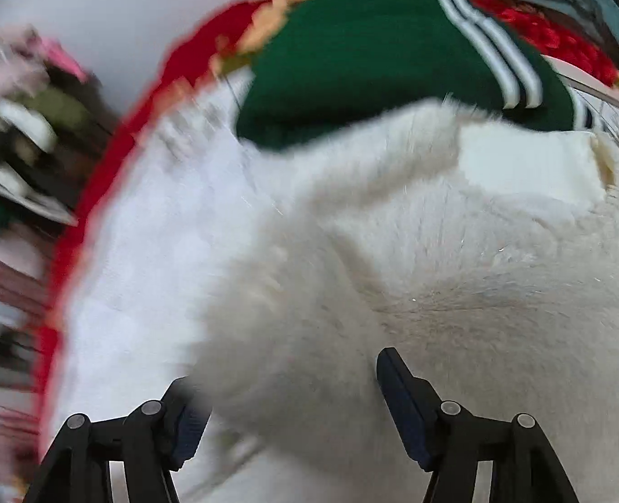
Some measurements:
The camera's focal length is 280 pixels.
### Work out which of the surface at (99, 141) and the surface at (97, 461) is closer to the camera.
the surface at (97, 461)

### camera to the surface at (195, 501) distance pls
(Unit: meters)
0.099 meters

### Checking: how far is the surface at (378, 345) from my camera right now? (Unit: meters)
0.120 meters

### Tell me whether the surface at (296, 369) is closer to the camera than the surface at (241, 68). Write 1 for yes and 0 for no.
1

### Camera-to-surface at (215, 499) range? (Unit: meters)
0.100 meters

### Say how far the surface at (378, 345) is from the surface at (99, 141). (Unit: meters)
2.091 meters

